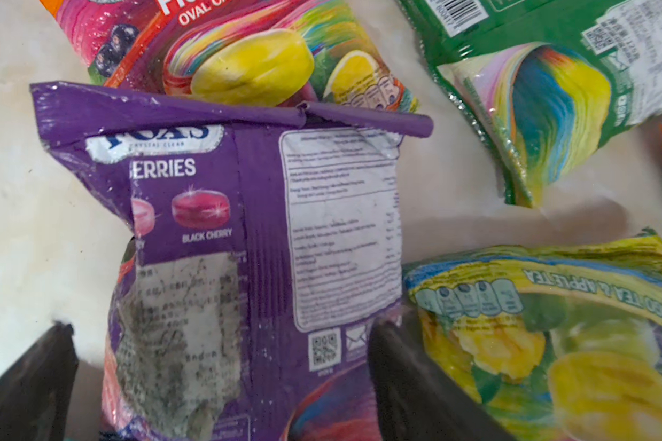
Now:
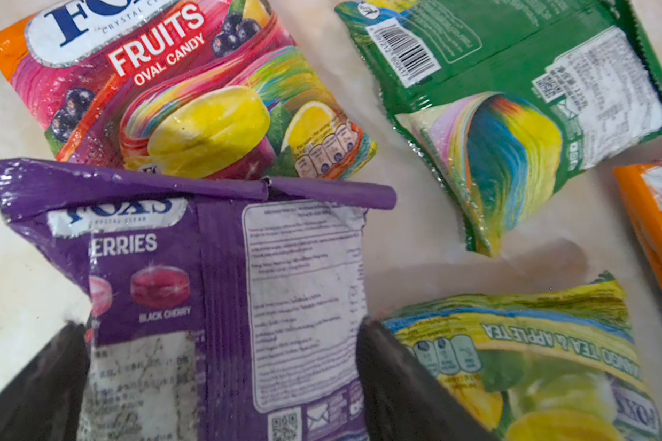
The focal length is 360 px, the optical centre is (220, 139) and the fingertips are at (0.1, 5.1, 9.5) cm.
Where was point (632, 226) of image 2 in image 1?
out of view
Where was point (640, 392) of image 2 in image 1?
out of view
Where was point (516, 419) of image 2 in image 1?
[558, 358]
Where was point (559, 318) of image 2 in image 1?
[601, 268]
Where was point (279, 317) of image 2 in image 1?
[318, 241]
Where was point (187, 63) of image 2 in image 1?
[233, 4]
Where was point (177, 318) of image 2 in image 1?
[219, 239]
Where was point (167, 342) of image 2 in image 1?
[210, 262]
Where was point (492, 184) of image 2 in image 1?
[537, 134]
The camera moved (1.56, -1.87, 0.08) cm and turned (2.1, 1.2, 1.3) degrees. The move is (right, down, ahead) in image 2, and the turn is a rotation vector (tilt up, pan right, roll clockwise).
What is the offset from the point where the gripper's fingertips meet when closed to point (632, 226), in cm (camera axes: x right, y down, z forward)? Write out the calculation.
In image 1: out of view, so can't triangulate
Estimated depth ≈ 19.7 cm
Right of the camera ≈ 22.6 cm
Down from the camera ≈ 4.5 cm
Offset = (right, down, depth) - fingertips = (22.6, 4.5, 19.7) - (0.1, 5.1, 9.5) = (22.5, -0.6, 10.2) cm
Between the fingers? no
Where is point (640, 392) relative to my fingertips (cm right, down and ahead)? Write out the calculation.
In image 1: out of view, so can't triangulate
Estimated depth ≈ 14.6 cm
Right of the camera ≈ 17.0 cm
Down from the camera ≈ 9.6 cm
Offset = (right, down, depth) - fingertips = (17.0, 9.6, 14.6) - (0.1, 5.1, 9.5) = (16.9, 4.5, 5.1) cm
Between the fingers? no
